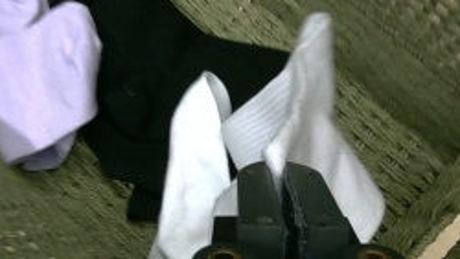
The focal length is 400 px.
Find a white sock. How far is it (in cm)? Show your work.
Location: (28, 72)
Endpoints: (18, 31), (71, 143)
Apparent size = √((71 − 18)² + (143 − 31)²) = 124 px
Physical size ≈ 8.0 cm
Depth = focal length × physical size / apparent size = 400 × 8.0 / 124 = 25.8 cm
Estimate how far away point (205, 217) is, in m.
0.245
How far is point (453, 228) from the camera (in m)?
0.277
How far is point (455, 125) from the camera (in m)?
0.275
